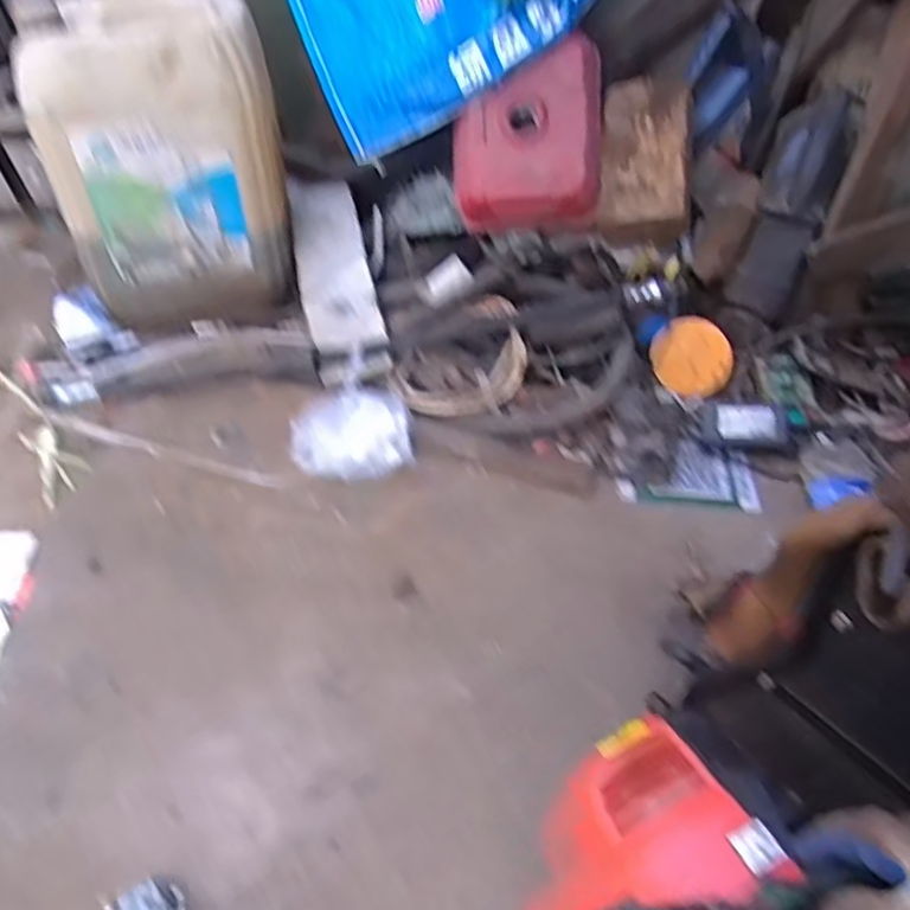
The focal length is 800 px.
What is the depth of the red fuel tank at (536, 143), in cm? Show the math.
Opposite edges: (576, 31), (575, 219)
Actual size ≈ 24.5 cm
Apparent size = √((576 − 575)² + (219 − 31)²) = 188 px
Depth = focal length × actual size / apparent size = 800 × 24.5 / 188 = 104.3 cm
